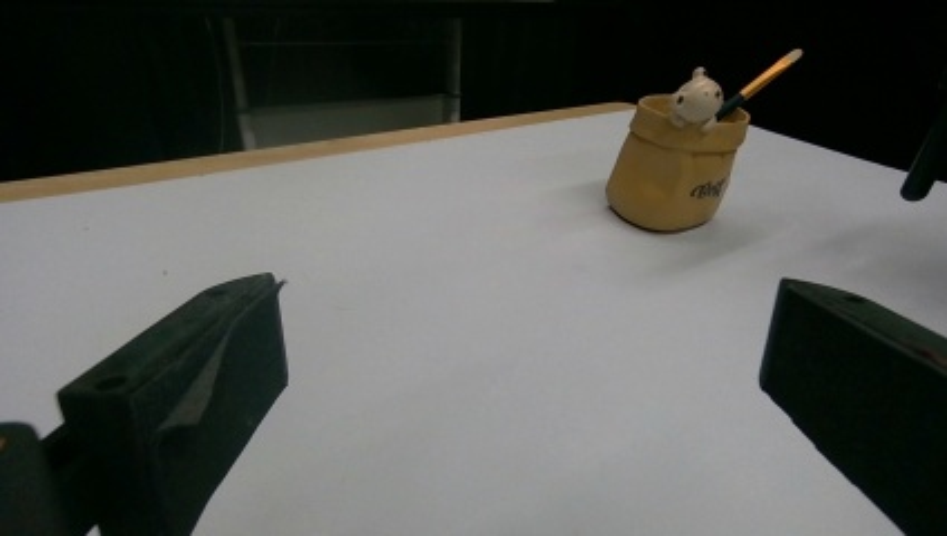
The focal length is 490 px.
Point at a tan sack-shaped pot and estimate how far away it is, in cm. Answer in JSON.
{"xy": [668, 182], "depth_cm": 32.1}
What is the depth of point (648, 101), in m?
0.34
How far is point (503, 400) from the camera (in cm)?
20.8
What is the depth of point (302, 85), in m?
1.64
